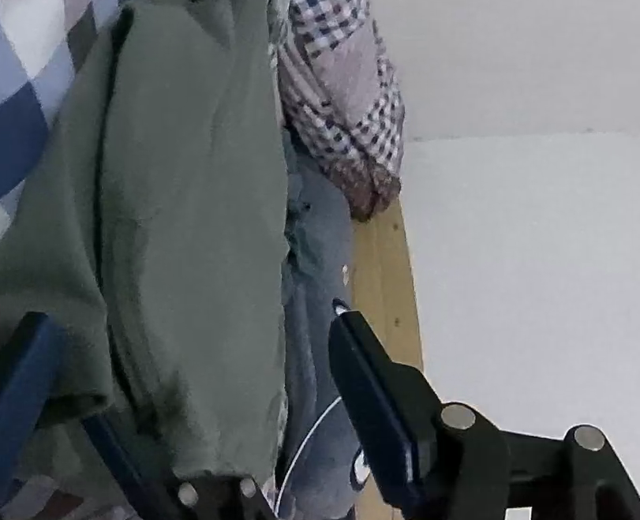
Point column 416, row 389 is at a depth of 9 centimeters.
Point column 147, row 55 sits 15 centimeters from the camera.
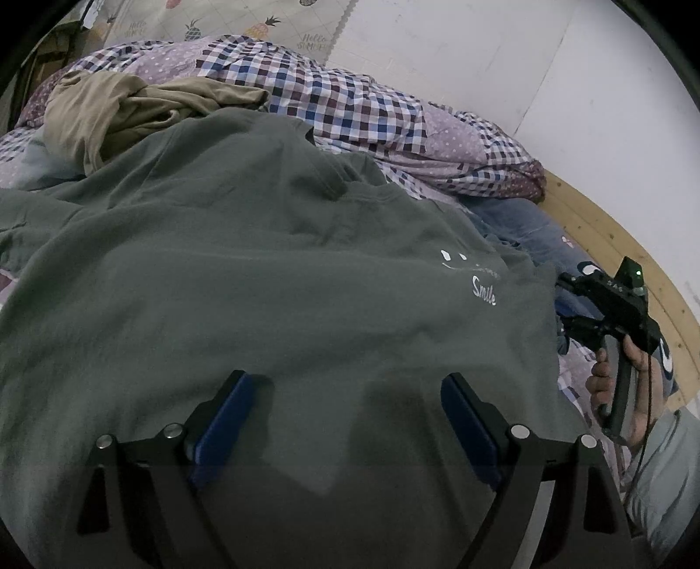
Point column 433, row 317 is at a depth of 17 centimeters.
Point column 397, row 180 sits 59 centimeters from the camera.
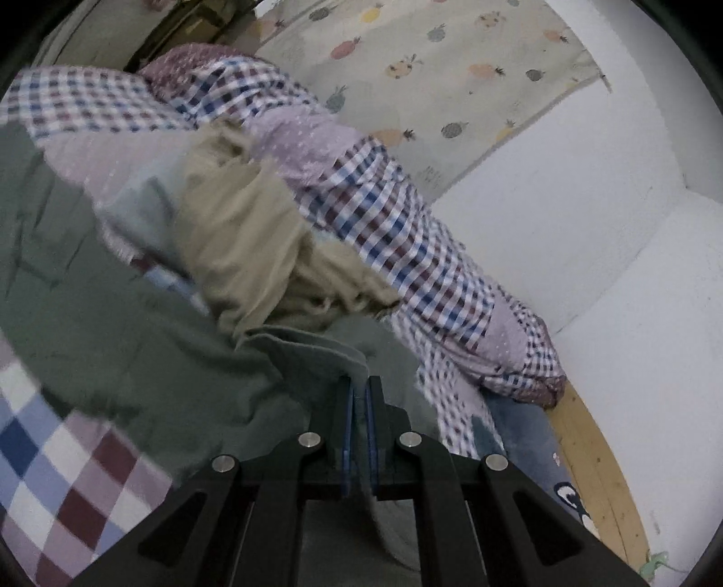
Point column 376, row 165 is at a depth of 66 centimeters.
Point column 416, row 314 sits 75 centimeters from the camera.
